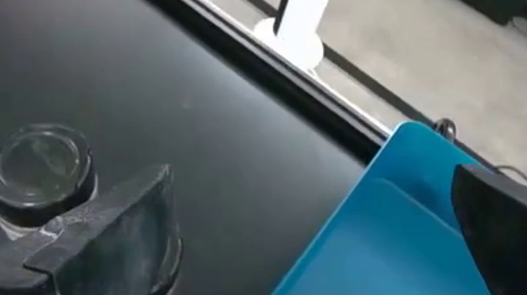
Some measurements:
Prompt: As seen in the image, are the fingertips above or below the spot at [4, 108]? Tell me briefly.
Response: The fingertips appear below the spot at [4, 108] in the image.

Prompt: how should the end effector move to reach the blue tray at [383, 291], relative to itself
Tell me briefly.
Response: Estimate: 60 millimeters to the right, 166 millimeters down and 141 millimeters forward.

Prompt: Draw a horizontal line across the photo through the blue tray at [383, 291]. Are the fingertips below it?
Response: No.

